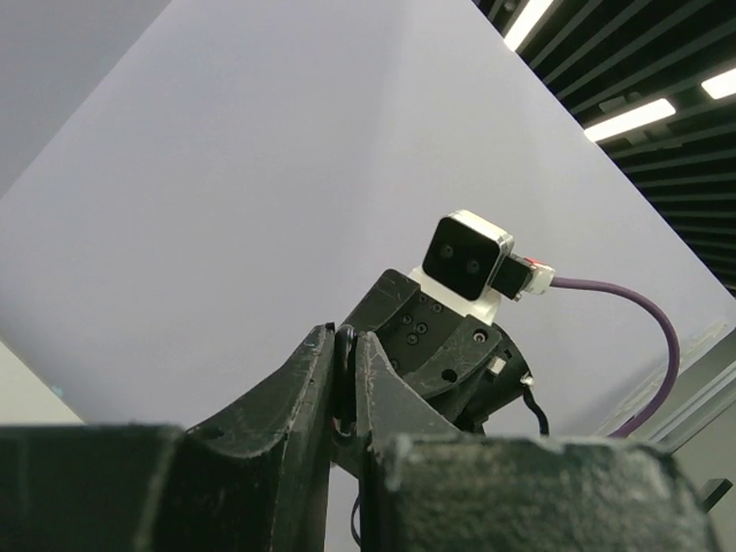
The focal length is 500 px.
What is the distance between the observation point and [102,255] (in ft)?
2.746

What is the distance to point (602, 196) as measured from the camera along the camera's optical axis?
0.807 meters

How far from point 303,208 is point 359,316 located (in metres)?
0.587

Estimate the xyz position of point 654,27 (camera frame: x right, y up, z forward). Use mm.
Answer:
(1358, 1177, 2356)

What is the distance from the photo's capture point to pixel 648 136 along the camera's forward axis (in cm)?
315.6

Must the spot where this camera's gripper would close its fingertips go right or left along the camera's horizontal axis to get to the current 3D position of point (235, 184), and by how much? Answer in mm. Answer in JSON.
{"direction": "left", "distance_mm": 212}

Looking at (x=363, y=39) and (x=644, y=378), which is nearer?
(x=363, y=39)

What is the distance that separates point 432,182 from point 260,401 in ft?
2.468

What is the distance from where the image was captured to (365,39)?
78.7 cm

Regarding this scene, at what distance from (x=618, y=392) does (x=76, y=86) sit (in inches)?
40.40

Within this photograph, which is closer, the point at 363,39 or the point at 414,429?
the point at 414,429

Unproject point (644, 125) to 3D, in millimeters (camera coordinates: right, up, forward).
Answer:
(1700, 922, 3061)

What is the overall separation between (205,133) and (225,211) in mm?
129

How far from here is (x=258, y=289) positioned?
833mm

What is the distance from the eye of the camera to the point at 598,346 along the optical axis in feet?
2.803

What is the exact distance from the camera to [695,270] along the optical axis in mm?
817

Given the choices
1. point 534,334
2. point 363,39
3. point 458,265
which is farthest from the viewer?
point 534,334

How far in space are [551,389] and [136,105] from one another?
84.7 cm

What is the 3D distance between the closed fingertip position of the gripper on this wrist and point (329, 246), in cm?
68.1

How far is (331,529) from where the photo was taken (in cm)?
11.3

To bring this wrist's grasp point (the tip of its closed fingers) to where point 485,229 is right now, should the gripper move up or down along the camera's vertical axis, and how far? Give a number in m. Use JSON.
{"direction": "up", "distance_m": 0.046}

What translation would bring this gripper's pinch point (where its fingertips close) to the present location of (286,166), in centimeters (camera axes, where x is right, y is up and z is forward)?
(-12.5, 19.7, 66.3)

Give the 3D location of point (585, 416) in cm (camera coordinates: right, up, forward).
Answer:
(38.3, -24.8, 87.2)

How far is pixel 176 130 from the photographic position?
0.811 m

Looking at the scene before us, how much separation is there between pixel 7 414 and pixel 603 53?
10.360ft

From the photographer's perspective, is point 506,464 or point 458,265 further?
point 458,265

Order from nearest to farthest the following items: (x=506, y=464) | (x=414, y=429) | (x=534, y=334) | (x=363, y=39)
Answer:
(x=506, y=464) → (x=414, y=429) → (x=363, y=39) → (x=534, y=334)
